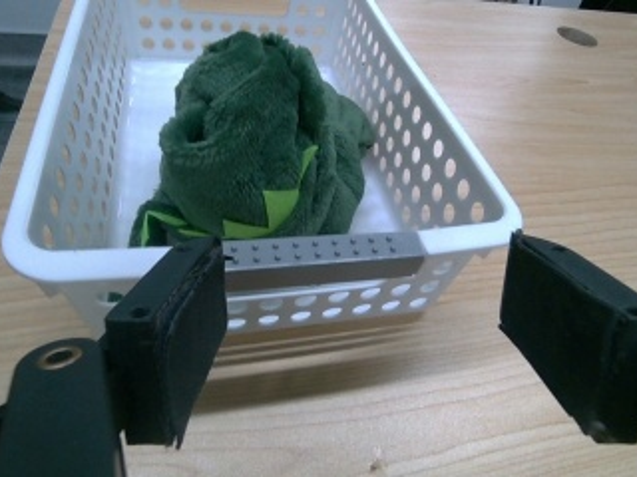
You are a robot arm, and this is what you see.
(1) Depth reading at the basket at column 48, row 189?
Solution: Approx. 147 mm.
(2) Find the real distance, not the image one, between the basket at column 48, row 189 and the towel at column 259, row 150.
Solution: Approx. 73 mm.
(3) Compute the depth of the towel at column 259, row 150 in camera coordinates.
Solution: Approx. 155 mm.
(4) Please report the distance between the lens and pixel column 375, row 299.
Solution: Approx. 188 mm.
(5) Which is further off, pixel column 219, row 444 or pixel column 428, row 70?
Solution: Pixel column 428, row 70.
(6) distance from camera to pixel column 474, row 444?
Solution: Approx. 180 mm.
